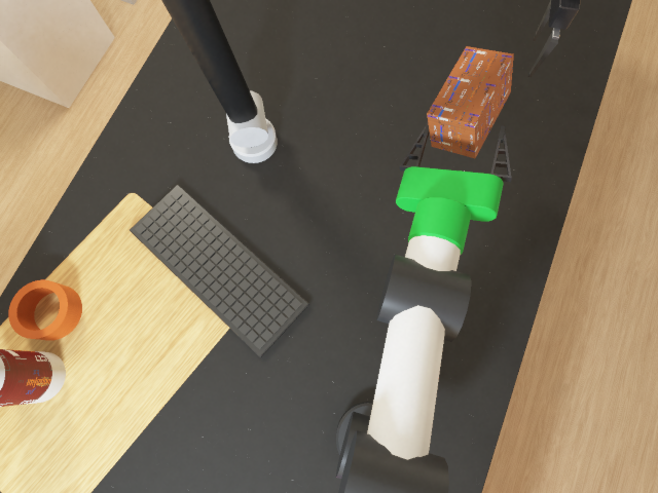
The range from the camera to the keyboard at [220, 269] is 849 mm.
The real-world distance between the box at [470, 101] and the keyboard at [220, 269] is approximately 520 mm.
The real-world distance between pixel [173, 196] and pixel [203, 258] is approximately 142 mm.
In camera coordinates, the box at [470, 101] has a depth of 628 mm.
